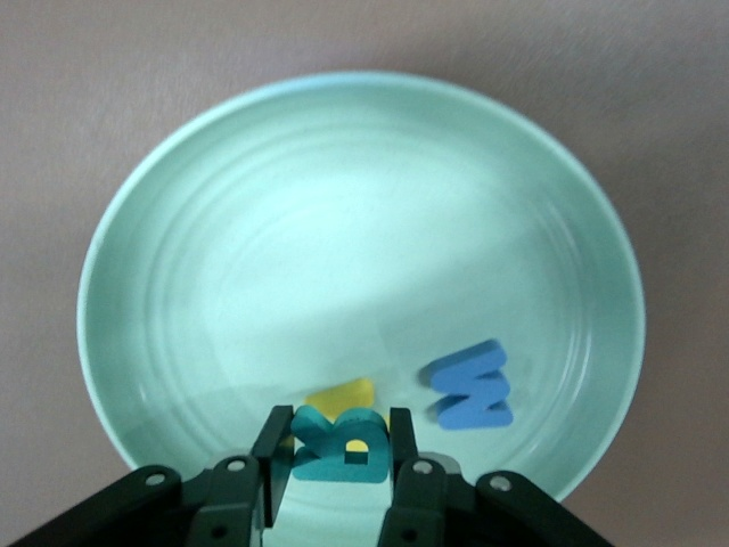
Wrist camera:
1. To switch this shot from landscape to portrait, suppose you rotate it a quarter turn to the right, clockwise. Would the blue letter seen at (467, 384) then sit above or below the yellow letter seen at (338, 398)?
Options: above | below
below
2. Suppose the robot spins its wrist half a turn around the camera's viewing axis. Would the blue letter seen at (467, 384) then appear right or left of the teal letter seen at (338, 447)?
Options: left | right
left
